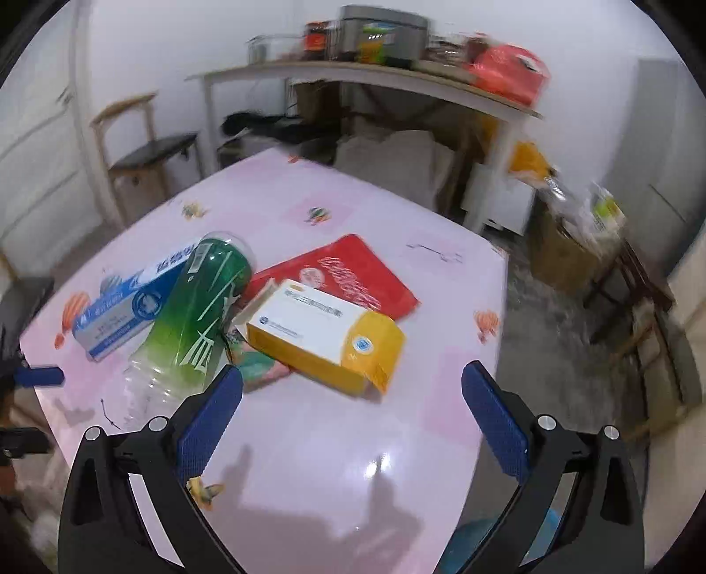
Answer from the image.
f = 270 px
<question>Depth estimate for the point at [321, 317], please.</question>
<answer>23.8 cm.</answer>
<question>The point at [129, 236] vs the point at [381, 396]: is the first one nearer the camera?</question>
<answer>Nope.</answer>
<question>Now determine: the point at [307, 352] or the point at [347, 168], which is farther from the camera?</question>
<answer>The point at [347, 168].</answer>
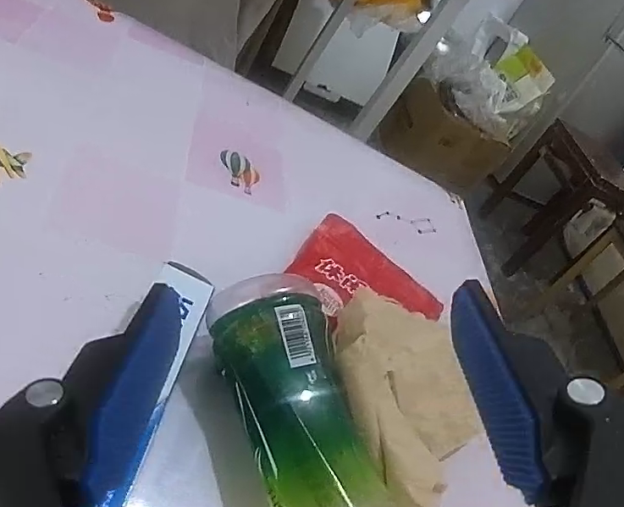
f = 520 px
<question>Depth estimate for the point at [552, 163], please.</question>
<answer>147.3 cm.</answer>
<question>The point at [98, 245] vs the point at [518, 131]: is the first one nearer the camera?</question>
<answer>Yep.</answer>
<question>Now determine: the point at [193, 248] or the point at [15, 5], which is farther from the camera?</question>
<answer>The point at [15, 5].</answer>
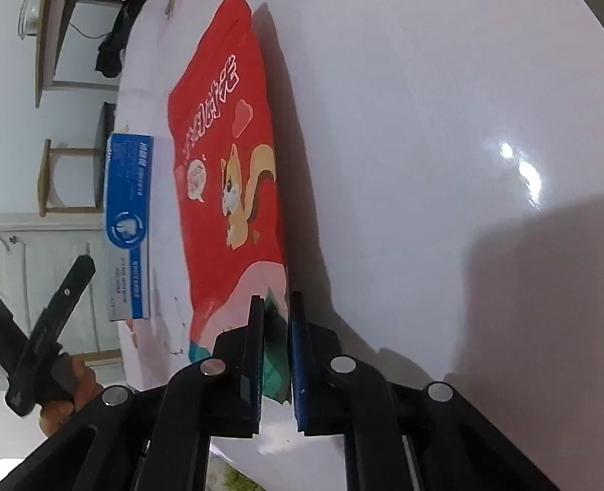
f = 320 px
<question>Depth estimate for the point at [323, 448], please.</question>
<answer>13.6 cm.</answer>
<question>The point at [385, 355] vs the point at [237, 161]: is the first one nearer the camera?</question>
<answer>Yep.</answer>
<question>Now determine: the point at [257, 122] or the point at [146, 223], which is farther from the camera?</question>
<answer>The point at [146, 223].</answer>
